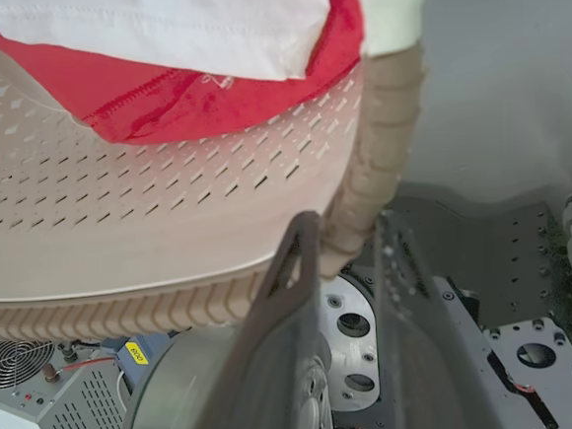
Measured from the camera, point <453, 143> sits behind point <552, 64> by 0.062 metres.
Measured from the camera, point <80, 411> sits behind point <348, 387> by 0.306 metres.
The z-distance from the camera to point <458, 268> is 0.370 metres.
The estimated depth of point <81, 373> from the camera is 0.735 metres.
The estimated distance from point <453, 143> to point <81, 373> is 0.616 metres.
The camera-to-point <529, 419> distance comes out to 0.359 metres.
